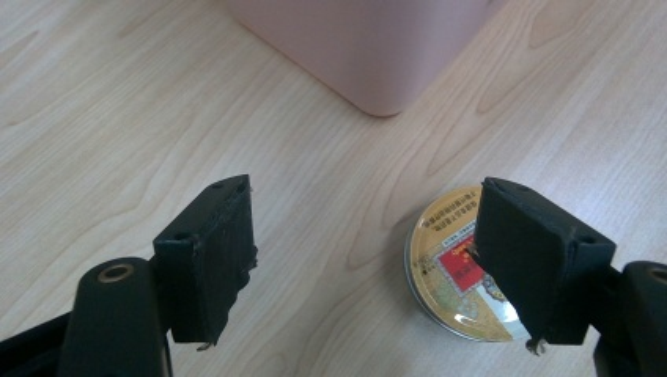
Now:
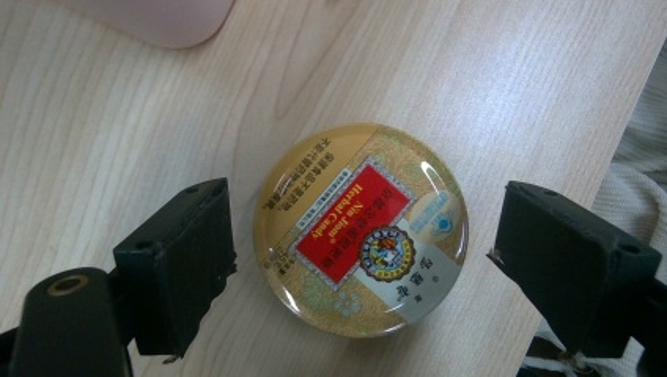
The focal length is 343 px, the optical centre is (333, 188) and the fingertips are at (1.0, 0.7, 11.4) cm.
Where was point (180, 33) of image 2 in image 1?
[375, 105]
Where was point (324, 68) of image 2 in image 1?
[468, 151]
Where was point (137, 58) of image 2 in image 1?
[342, 114]
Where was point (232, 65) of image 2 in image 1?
[404, 134]
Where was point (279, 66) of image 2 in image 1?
[436, 142]
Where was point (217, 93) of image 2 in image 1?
[390, 149]
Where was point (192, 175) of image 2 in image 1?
[359, 196]
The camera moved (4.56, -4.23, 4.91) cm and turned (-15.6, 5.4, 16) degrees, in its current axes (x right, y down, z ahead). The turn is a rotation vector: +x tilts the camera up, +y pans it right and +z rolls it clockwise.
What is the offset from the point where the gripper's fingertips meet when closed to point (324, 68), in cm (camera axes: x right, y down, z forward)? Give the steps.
In image 1: (468, 151)
Lens distortion: small
With the camera's turn undone = (468, 151) rotated by (15.6, -5.4, -16) degrees = (412, 21)
Shift in x = 412 - 324 = 88 px
Pixels from centre = 412 - 333 = 79 px
Depth = (focal length × move right - pixels from centre × move ahead) / shift = (343 × 4.56 - 79 × 4.91) / 88 = (1564.08 - 387.89) / 88 = 1176.19 / 88 = 13.4 cm
Right of the camera = (x - centre x) × depth / focal length = (324 - 333) × 13.4 / 343 = -0.4 cm
Down from the camera = (y - centre y) × depth / focal length = (68 - 188) × 13.4 / 343 = -4.7 cm
Offset = (right, down, depth) - fingertips = (-0.4, -4.7, 13.4) - (1.0, 0.7, 11.4) = (-1.4, -5.4, 2.0) cm
Between the fingers? no
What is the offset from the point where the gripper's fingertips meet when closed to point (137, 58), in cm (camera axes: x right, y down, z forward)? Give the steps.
In image 1: (342, 114)
Lens distortion: small
With the camera's turn undone = (342, 114) rotated by (15.6, -5.4, -16) degrees = (272, 13)
Shift in x = 272 - 137 = 135 px
Pixels from centre = 272 - 333 = -61 px
Depth = (focal length × move right - pixels from centre × move ahead) / shift = (343 × 4.56 - (-61) × 4.91) / 135 = (1564.08 - (-299.51)) / 135 = 1863.59 / 135 = 13.8 cm
Right of the camera = (x - centre x) × depth / focal length = (137 - 333) × 13.8 / 343 = -7.9 cm
Down from the camera = (y - centre y) × depth / focal length = (58 - 188) × 13.8 / 343 = -5.2 cm
Offset = (right, down, depth) - fingertips = (-7.9, -5.2, 13.8) - (1.0, 0.7, 11.4) = (-8.9, -5.9, 2.4) cm
Between the fingers? no
